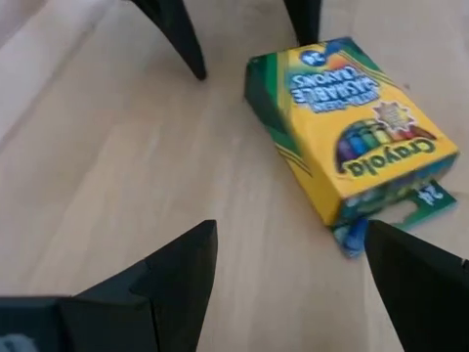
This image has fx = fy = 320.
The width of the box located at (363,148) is 0.07 m.
